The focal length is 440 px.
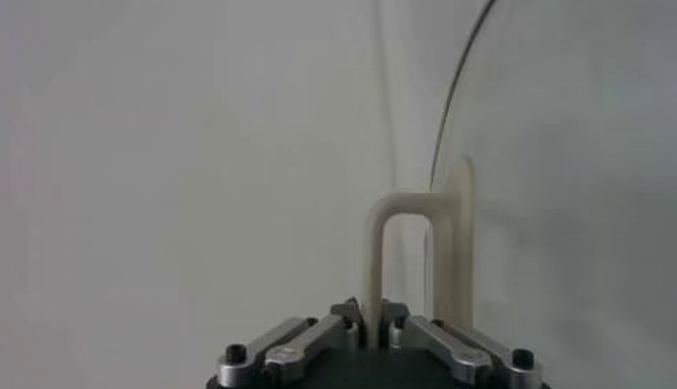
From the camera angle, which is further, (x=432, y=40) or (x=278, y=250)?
(x=278, y=250)

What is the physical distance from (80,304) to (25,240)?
0.11m

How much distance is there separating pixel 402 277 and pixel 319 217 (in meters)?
0.14

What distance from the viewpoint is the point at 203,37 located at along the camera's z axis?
1.868ft

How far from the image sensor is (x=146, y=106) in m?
0.57

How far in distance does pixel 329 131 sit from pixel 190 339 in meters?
0.33

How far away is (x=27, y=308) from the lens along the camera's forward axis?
57.3 centimetres

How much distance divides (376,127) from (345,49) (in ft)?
0.36

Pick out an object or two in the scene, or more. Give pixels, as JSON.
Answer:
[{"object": "glass", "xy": [612, 221]}]

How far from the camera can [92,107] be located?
0.57m

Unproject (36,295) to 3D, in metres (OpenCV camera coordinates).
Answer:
(-0.395, 0.132, 0.573)

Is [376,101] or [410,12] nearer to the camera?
[410,12]

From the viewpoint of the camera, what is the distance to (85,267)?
0.57 m

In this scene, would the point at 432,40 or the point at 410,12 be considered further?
the point at 410,12

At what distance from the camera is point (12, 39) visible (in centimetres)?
56.1

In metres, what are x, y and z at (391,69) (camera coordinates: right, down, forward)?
(0.066, -0.156, 0.543)

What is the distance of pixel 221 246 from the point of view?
1.902 ft

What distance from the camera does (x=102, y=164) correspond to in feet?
1.87
